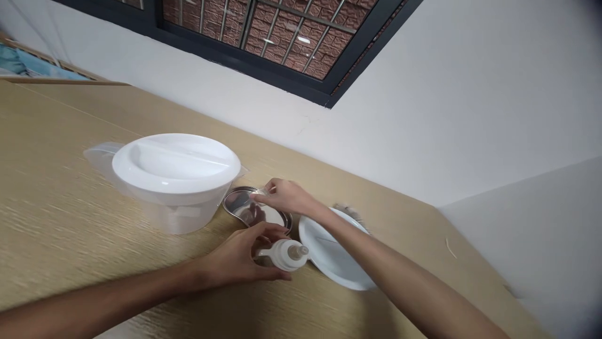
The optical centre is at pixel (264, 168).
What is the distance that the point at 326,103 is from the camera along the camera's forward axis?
1.937ft

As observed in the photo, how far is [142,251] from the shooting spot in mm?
243

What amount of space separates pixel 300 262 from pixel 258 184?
0.277 meters

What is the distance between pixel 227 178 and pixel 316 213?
0.161m

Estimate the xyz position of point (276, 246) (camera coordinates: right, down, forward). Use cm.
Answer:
(1.9, 15.9, 22.5)

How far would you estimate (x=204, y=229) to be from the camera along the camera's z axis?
29.9 cm

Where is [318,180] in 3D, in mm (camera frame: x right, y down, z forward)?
(216, 62, 574)

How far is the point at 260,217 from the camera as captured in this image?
1.529 feet

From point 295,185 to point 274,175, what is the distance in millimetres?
223

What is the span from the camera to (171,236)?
274 mm

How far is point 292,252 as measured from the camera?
0.680 feet

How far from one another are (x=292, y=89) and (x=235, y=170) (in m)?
0.623

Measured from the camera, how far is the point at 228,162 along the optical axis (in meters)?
0.183

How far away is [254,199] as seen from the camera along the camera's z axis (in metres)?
0.302

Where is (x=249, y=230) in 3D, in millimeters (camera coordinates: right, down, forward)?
(-21, 123, 220)

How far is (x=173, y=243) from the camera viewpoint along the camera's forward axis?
0.867 ft
